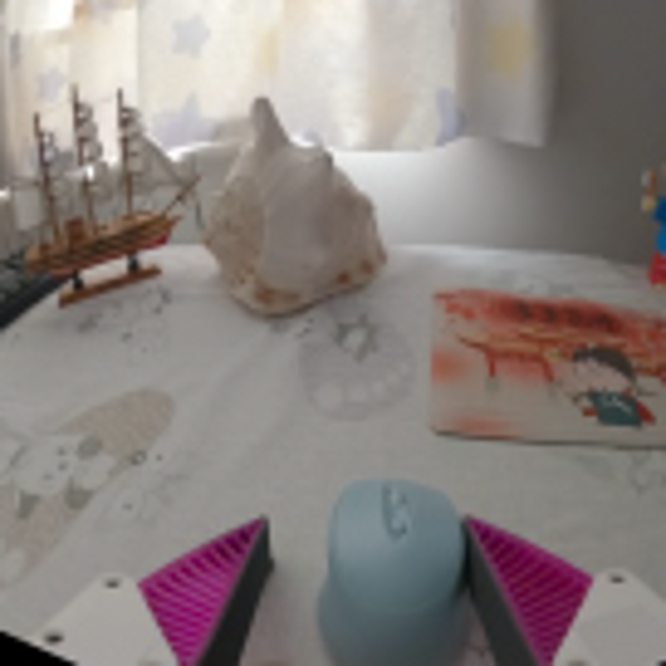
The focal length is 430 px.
What is the direct line distance between the spot at pixel [168, 188] and the large seashell at pixel [291, 217]?
Answer: From the spot at pixel [168, 188] to the large seashell at pixel [291, 217] it is 18.7 cm.
At what distance from the camera does the model sailing ship at pixel [100, 188] appear?
Answer: Looking through the camera, the model sailing ship at pixel [100, 188] is about 38.8 cm away.
Okay, the spot at pixel [487, 276] versus the spot at pixel [315, 237]: which one's closer to the camera?
Answer: Of the spot at pixel [315, 237] and the spot at pixel [487, 276], the one nearer the lens is the spot at pixel [315, 237].
Which is nearest the camera out of the orange-and-pink mouse mat at pixel [585, 364] and the large seashell at pixel [291, 217]?
Answer: In the comparison between the orange-and-pink mouse mat at pixel [585, 364] and the large seashell at pixel [291, 217], the closer to the camera is the orange-and-pink mouse mat.
Depth estimate for the patterned white tablecloth at pixel [115, 452], please.
Answer: Seen from the camera, the patterned white tablecloth at pixel [115, 452] lies at a depth of 24.1 cm.
dist the model sailing ship at pixel [100, 188] to the spot at pixel [594, 438]?
Answer: The 3D distance between the model sailing ship at pixel [100, 188] and the spot at pixel [594, 438] comes to 49.9 cm.
Determine whether the spot at pixel [594, 438] or the spot at pixel [22, 266] is closer to the camera.
Answer: From the camera's viewpoint, the closer of the spot at pixel [594, 438] and the spot at pixel [22, 266] is the spot at pixel [594, 438].
